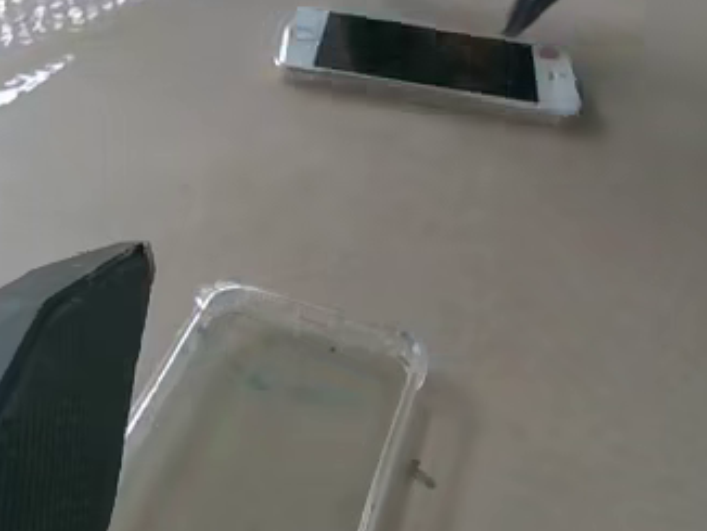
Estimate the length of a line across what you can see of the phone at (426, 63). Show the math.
Real size ≈ 11.9 cm
Endpoints: (281, 39), (580, 89)
Apparent size = √((580 - 281)² + (89 - 39)²) = 303 px
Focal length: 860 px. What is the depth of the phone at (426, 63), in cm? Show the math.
Depth = focal length × real size / apparent size = 860 × 11.9 / 303 = 33.8 cm
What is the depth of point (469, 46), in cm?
35.0
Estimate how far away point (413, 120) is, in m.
0.309
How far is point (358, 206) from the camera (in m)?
0.266
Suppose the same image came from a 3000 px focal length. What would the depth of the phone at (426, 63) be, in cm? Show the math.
Depth = focal length × real size / apparent size = 3000 × 11.9 / 303 = 117.8 cm
